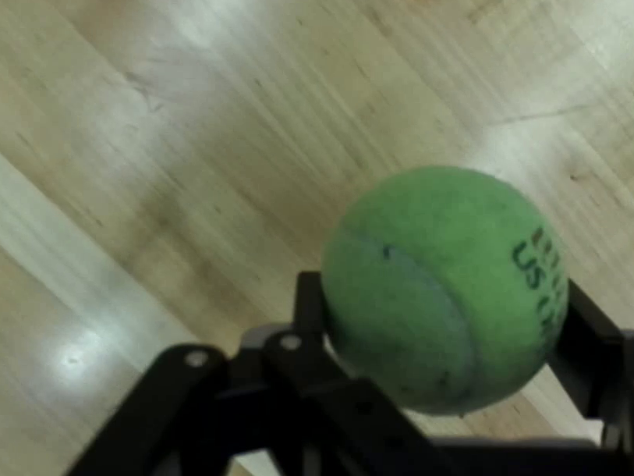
What's the depth to the green tennis ball at (442, 285)?
1: 12.1 cm
2: 1.6 cm
3: 6.2 cm
4: 3.2 cm
Answer:
1
What is the depth value of pixel (608, 418)?
1: 6.7 cm
2: 12.2 cm
3: 3.6 cm
Answer:
2
The green tennis ball at (442, 285) to pixel (362, 39), how far?
1: 12.3 cm
2: 6.6 cm
Answer:
1
Quick one: depth of pixel (488, 158)?
1: 21.9 cm
2: 33.7 cm
Answer:
1
